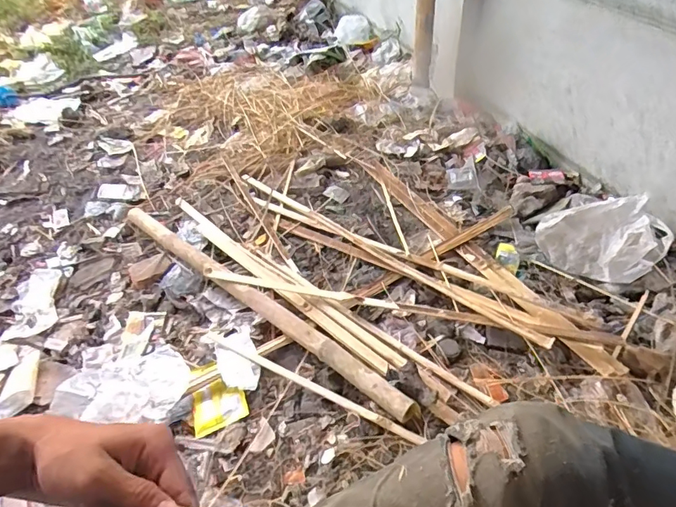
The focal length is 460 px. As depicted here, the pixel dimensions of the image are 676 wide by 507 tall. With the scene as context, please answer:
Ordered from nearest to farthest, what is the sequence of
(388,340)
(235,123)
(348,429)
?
1. (348,429)
2. (388,340)
3. (235,123)

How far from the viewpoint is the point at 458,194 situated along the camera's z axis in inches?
49.88

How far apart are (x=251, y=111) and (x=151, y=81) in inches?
20.31

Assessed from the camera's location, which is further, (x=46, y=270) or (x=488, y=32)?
(x=488, y=32)

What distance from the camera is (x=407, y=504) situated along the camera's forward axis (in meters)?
0.45

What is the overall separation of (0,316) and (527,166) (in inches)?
53.84

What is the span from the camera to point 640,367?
85.9 centimetres

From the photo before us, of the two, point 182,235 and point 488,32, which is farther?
point 488,32

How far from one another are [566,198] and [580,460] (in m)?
0.85

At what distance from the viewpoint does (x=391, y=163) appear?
1374 millimetres

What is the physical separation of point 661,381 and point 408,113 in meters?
1.08

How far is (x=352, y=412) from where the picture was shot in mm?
846

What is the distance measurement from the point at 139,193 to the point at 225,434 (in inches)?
30.68

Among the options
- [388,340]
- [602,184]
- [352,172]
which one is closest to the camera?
[388,340]

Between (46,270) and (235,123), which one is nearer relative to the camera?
(46,270)

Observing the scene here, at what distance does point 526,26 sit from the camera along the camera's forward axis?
126.5 centimetres

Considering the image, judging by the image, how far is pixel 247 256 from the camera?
3.752ft

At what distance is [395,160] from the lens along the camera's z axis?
1390 millimetres

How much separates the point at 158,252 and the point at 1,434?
845 mm

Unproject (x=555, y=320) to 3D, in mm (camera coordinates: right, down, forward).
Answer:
(426, 130, 900)

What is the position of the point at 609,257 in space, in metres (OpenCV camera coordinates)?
(0.587, 0.008, 0.988)

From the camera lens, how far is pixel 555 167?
1.25 meters

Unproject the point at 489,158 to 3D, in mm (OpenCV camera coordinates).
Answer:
(444, -280, 1335)
